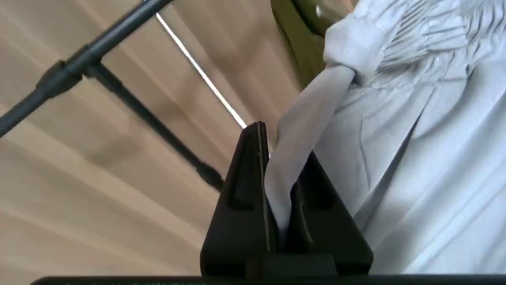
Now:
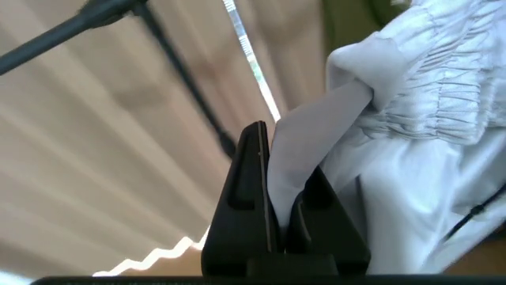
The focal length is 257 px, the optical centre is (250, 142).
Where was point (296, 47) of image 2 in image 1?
[251, 69]
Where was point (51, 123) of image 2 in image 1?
[29, 200]
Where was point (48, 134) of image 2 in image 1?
[28, 212]
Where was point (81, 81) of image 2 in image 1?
[53, 150]
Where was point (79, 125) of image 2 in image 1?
[59, 194]
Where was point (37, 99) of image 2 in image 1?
[9, 179]
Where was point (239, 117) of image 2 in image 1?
[216, 146]
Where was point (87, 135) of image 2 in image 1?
[69, 203]
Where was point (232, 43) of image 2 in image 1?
[192, 79]
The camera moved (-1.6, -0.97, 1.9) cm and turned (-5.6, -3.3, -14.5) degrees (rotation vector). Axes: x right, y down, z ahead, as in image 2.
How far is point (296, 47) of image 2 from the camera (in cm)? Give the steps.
In image 1: (251, 69)
Lens distortion: small
With the camera's turn undone = (251, 69) rotated by (5.6, 3.3, 14.5) degrees = (288, 46)
Disparity in x = 288 - 296 = -8 px, too small to triangulate
Estimated depth ~ 64.5 cm
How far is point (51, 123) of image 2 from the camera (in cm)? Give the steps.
In image 1: (29, 200)
Lens distortion: small
With the camera's turn undone = (29, 200) rotated by (5.6, 3.3, 14.5) degrees = (51, 120)
Disparity in y = 120 - 123 = -3 px, too small to triangulate
Estimated depth ~ 68.8 cm
